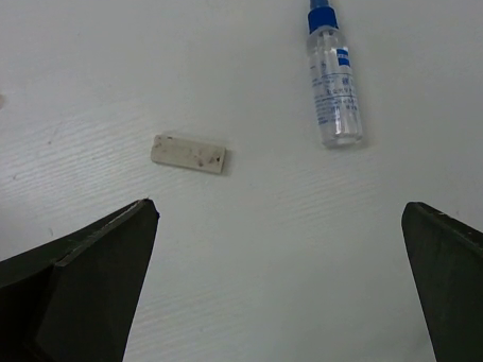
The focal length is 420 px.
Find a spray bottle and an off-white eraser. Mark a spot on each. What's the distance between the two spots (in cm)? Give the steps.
Spray bottle: at (334, 74), depth ~ 30.9 cm
Off-white eraser: at (189, 153), depth ~ 30.9 cm
Gap across the image ~ 12.2 cm
Depth gap = 30.9 - 30.9 = 0.0 cm
Distance = sqrt(gap across the image**2 + depth gap**2) = sqrt(12.2**2 + 0.0**2) = 12.2 cm
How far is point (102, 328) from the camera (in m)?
0.107
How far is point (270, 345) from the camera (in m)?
0.294
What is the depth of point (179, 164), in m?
0.307
